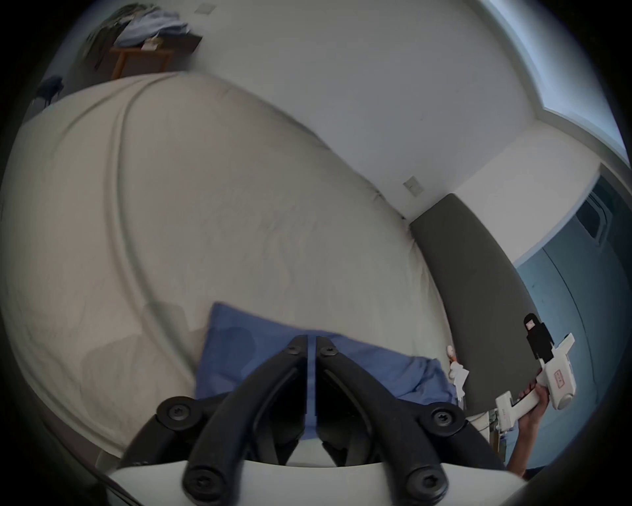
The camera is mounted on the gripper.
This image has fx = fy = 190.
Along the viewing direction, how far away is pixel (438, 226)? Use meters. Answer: Somewhere near 1.214 meters.
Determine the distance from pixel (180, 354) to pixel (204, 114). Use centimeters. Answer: 63.8 centimeters
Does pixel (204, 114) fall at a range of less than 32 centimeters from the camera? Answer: No
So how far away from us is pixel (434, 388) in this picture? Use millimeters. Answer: Depth: 342 millimeters.
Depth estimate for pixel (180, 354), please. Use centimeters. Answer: Around 14.6 centimeters.
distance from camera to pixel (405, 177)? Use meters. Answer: It's roughly 1.265 meters from the lens.
